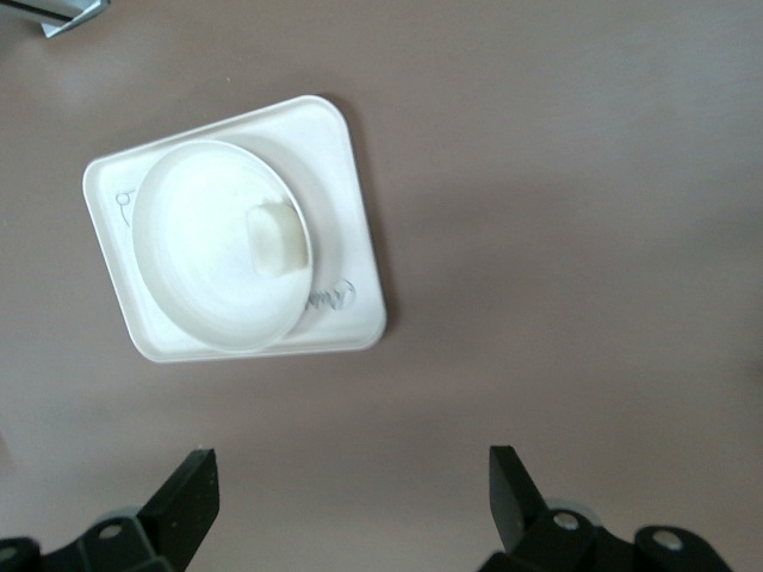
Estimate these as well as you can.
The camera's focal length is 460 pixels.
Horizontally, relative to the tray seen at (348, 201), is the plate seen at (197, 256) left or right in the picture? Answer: Left
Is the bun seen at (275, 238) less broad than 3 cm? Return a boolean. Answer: False
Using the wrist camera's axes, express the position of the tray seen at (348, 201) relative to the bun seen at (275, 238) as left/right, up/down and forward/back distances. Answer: 6.7 cm to the right; 2.9 cm up; 2.2 cm back
